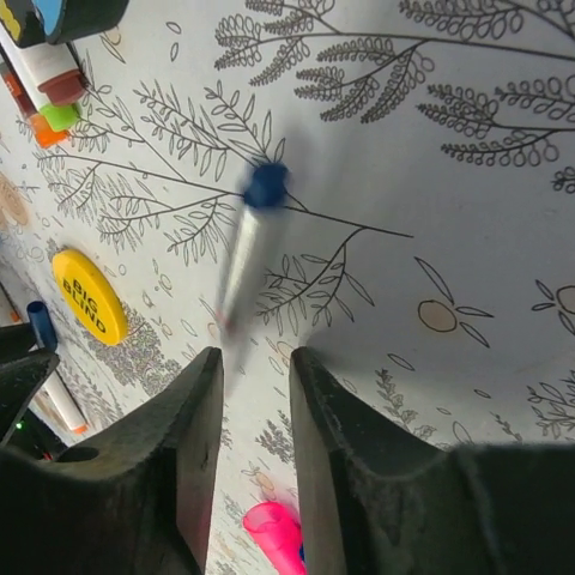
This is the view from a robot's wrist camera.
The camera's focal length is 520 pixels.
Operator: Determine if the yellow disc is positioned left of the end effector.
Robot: Yes
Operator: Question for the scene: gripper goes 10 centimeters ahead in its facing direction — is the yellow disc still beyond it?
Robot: No
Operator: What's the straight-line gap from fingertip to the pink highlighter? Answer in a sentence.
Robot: I'd put it at 10.2 centimeters.
